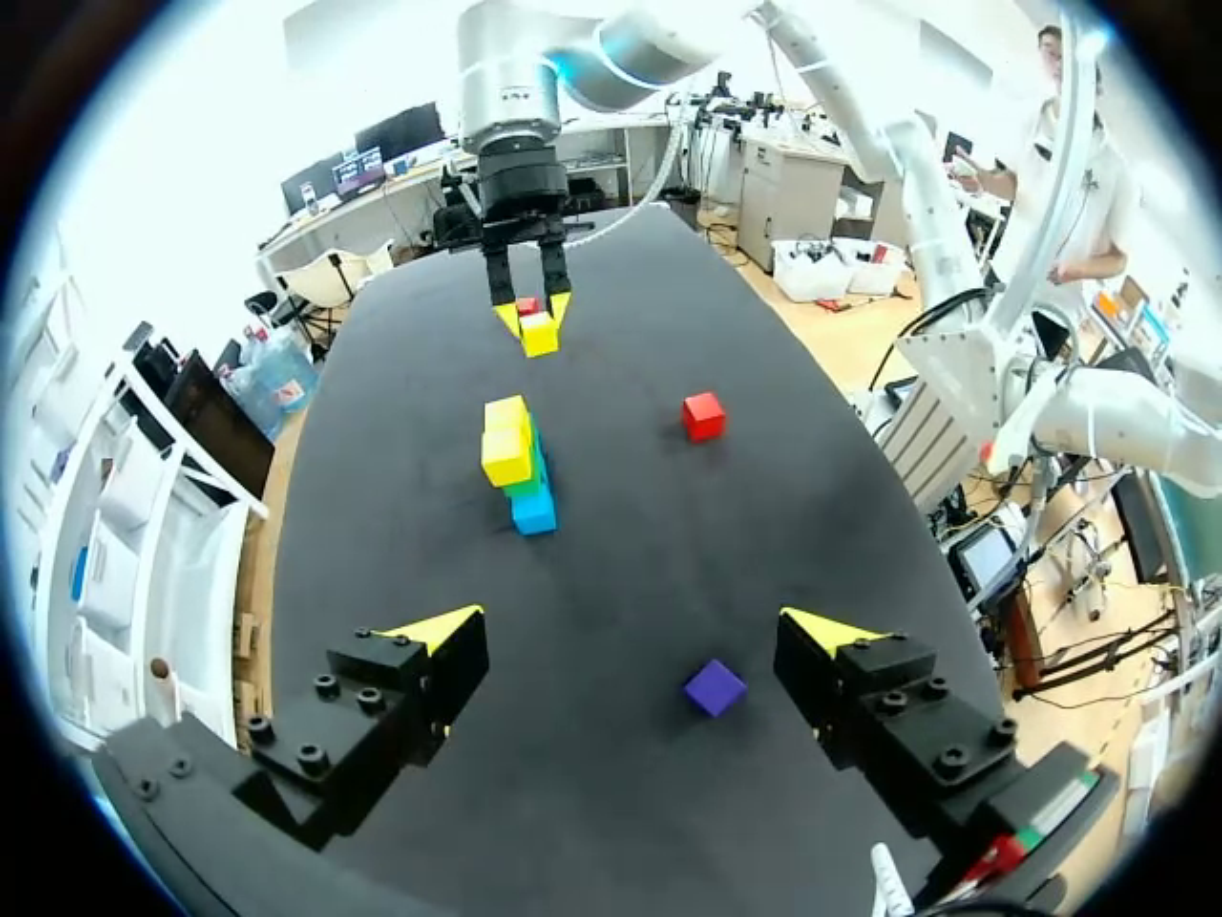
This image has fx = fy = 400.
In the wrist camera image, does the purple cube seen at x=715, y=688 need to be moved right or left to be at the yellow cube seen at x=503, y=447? Left
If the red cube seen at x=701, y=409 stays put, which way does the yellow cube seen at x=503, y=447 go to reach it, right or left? Right
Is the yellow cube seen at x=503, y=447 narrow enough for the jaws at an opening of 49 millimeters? Yes
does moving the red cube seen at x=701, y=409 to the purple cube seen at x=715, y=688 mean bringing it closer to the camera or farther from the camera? Closer
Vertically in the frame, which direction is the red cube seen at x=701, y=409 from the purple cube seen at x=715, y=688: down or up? Up
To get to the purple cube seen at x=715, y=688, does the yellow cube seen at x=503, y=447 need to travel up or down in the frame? Down
